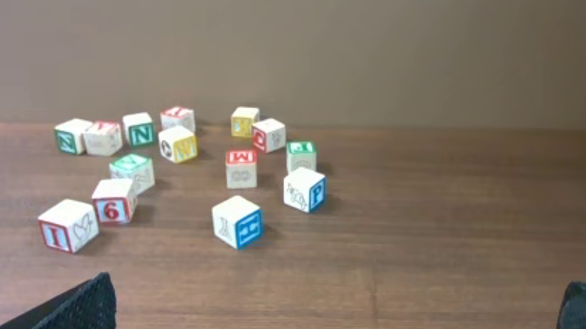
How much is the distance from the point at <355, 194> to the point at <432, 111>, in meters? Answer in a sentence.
It comes to 0.221 metres.
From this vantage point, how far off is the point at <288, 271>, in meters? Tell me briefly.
Around 0.384 metres.
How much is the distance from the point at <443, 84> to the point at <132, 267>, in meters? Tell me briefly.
Approximately 0.443 metres.
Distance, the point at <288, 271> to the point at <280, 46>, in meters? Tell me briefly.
About 0.318 metres.
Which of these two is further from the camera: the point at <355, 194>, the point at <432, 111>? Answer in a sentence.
My answer is the point at <432, 111>.
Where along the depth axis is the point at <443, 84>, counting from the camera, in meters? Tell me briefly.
Maybe 0.609 metres.
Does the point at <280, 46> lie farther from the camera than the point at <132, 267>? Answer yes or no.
Yes
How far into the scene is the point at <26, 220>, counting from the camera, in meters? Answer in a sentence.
The depth is 0.449 metres.
